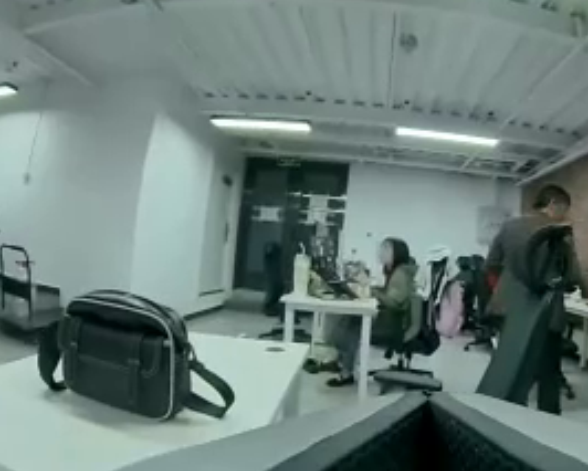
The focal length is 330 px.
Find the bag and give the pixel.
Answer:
(127, 354)

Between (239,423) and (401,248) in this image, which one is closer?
(239,423)

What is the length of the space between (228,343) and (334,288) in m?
1.286

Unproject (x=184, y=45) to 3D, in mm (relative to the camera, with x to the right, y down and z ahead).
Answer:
(-1156, -1791, 3156)

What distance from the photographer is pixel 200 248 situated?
4856 mm

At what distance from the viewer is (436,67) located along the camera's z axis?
2.703 meters

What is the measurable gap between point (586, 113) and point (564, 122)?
1.116ft

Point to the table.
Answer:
[69,430]

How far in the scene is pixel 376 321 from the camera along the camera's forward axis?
2.393 metres

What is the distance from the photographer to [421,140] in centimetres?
411.2

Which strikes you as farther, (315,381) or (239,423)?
(315,381)

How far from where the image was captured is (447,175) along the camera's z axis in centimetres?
459.9

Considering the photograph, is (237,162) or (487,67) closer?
(487,67)

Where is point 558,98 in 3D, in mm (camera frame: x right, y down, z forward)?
(2554, -1452, 2510)

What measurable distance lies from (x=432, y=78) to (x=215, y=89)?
2.623 meters

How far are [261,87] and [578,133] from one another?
3964 millimetres

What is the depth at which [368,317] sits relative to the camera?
205.3 centimetres

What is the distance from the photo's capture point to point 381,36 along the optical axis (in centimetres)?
249.2

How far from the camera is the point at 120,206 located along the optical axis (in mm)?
3642
